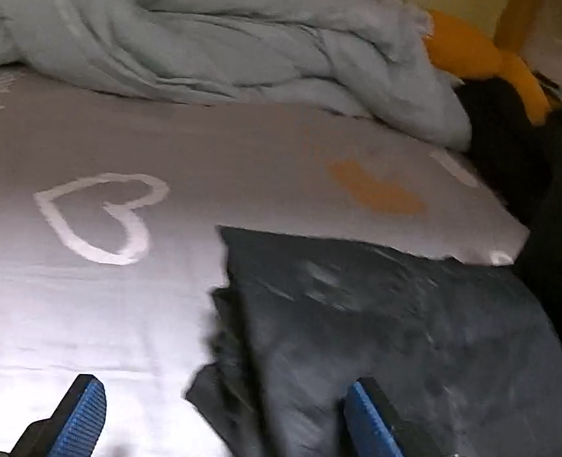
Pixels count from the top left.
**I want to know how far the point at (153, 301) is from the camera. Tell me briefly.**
I'd estimate 10.0 inches.

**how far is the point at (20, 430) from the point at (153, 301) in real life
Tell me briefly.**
About 4.9 inches, straight-line.

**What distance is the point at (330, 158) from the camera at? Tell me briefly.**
Maybe 21.5 inches.

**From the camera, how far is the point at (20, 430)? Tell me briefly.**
5.7 inches from the camera.

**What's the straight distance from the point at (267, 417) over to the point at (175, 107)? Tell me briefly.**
That's roughly 19.2 inches.

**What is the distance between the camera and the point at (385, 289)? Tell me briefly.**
The point at (385, 289) sits about 6.7 inches away.

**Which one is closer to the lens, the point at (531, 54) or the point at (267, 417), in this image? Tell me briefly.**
It's the point at (267, 417).

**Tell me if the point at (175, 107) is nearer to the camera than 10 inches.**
No.

